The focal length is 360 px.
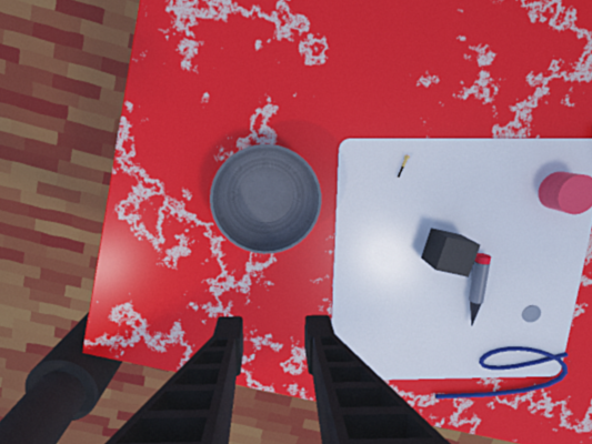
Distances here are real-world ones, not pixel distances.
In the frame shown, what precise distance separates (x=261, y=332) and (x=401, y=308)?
18.1 cm

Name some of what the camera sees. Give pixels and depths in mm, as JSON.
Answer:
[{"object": "cylinder", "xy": [568, 192], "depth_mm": 411}, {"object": "bolt", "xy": [403, 164], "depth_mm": 413}, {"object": "marker", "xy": [479, 284], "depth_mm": 447}, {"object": "cube", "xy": [450, 252], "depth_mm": 407}, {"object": "bowl", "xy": [266, 199], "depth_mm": 413}, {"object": "coin", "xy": [531, 313], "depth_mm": 479}]

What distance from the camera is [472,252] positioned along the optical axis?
16.10 inches

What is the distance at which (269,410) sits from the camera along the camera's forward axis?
4.121 ft

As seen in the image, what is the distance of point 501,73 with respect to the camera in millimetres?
405

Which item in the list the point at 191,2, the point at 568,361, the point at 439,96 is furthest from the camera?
the point at 568,361

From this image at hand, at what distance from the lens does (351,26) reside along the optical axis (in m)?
0.379

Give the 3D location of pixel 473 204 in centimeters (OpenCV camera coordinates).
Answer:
(21.0, -2.1, 43.7)

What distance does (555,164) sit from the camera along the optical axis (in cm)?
43.4

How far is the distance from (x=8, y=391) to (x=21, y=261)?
0.478 meters

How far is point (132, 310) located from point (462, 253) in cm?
39.7

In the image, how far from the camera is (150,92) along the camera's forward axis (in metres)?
0.377

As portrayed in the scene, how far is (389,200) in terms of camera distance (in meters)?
0.427

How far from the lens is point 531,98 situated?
415 millimetres

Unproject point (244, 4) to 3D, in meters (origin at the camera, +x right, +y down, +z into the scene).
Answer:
(-0.054, -0.225, 0.365)

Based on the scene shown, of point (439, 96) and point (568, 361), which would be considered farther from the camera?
point (568, 361)

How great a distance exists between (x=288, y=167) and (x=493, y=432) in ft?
1.575
